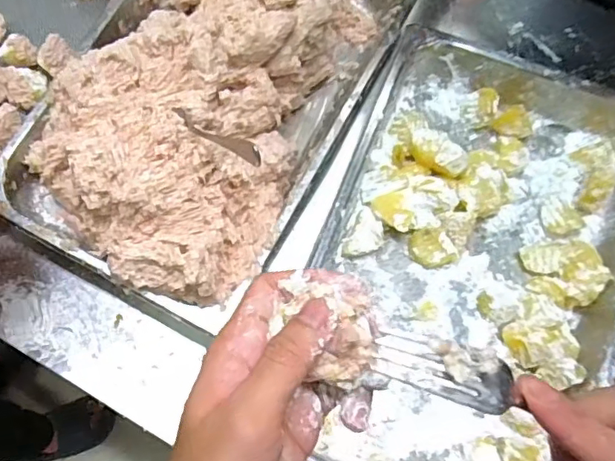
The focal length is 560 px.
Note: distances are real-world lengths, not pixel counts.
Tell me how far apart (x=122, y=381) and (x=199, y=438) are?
41.4 centimetres

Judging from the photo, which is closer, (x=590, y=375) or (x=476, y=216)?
(x=590, y=375)

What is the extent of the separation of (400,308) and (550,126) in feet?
1.080

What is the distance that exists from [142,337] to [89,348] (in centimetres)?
6.2

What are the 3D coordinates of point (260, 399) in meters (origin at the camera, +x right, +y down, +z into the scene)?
(-0.020, 0.070, 0.226)

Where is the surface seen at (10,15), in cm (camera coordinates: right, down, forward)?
(-42.2, -30.5, 76.2)

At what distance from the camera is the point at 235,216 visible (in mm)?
619

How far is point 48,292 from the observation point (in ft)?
2.048

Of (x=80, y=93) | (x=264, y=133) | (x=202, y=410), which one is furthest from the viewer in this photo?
(x=264, y=133)

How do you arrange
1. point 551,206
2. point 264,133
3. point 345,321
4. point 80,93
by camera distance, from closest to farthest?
point 345,321, point 80,93, point 264,133, point 551,206

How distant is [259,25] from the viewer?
62.8 cm

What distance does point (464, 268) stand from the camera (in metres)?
0.708

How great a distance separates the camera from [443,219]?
2.291 ft

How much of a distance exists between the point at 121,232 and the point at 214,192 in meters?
0.106

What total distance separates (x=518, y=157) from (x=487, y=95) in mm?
89

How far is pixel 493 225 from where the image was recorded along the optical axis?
0.740m

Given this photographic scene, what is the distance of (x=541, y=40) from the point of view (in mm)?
873

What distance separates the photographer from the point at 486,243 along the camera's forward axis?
0.732m

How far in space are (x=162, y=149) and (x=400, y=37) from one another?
0.347 metres

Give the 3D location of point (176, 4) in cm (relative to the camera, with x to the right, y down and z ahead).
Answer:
(-18.6, -31.2, 78.5)

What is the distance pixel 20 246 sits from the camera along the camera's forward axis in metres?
0.636

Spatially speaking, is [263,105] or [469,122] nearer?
[263,105]

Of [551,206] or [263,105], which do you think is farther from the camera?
[551,206]
